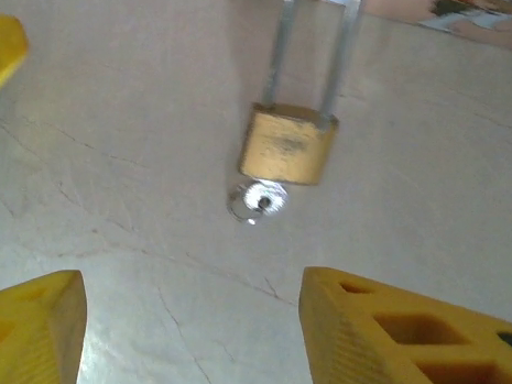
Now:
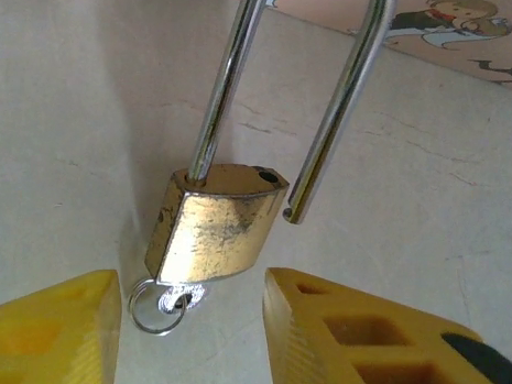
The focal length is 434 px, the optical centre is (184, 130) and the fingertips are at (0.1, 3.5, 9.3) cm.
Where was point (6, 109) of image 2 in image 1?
[169, 71]
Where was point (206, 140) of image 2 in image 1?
[272, 79]
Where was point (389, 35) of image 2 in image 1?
[444, 23]
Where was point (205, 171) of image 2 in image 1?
[272, 101]
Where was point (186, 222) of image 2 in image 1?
[256, 131]
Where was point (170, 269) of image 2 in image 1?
[247, 165]
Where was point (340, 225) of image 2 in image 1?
[402, 174]
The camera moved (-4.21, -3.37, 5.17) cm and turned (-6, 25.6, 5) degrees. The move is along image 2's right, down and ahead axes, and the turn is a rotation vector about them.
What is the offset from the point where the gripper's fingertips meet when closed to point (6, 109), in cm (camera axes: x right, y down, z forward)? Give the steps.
In image 1: (169, 71)
Lens distortion: small
Corrected for the turn = (169, 71) rotated by (6, -25.6, -5) degrees = (-54, 23)
Parallax in y = 23 - 109 = -86 px
Pixels from centre = 23 - 130 = -107 px
Depth = (focal length * move down - pixels from centre * move ahead) / parallax = (434 * (-3.37) - (-107) * 5.17) / (-86) = (-1462.58 - (-553.19)) / (-86) = -909.39 / (-86) = 10.6 cm
Right of the camera = (x - centre x) * depth / focal length = (6 - 184) * 10.6 / 434 = -4.3 cm
Down from the camera = (y - centre y) * depth / focal length = (109 - 130) * 10.6 / 434 = -0.5 cm
From the fingertips = (right, down, depth) - fingertips = (-4.3, -0.5, 10.6) - (0.1, 3.5, 9.3) = (-4.4, -4.0, 1.3) cm
Between the fingers? no
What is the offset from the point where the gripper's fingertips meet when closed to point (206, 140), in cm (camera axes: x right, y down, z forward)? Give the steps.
In image 1: (272, 79)
Lens distortion: small
Corrected for the turn = (272, 79) rotated by (6, -25.6, -5) degrees = (67, 31)
Parallax in x = 67 - 206 = -139 px
Pixels from centre = 67 - 184 = -117 px
Depth = (focal length * move right - pixels from centre * move ahead) / parallax = (434 * (-4.21) - (-117) * 5.17) / (-139) = (-1827.14 - (-604.89)) / (-139) = -1222.25 / (-139) = 8.8 cm
Right of the camera = (x - centre x) * depth / focal length = (206 - 184) * 8.8 / 434 = 0.4 cm
Down from the camera = (y - centre y) * depth / focal length = (140 - 130) * 8.8 / 434 = 0.2 cm
From the fingertips = (right, down, depth) - fingertips = (0.4, 0.2, 8.8) - (0.1, 3.5, 9.3) = (0.3, -3.3, -0.5) cm
Between the fingers? no
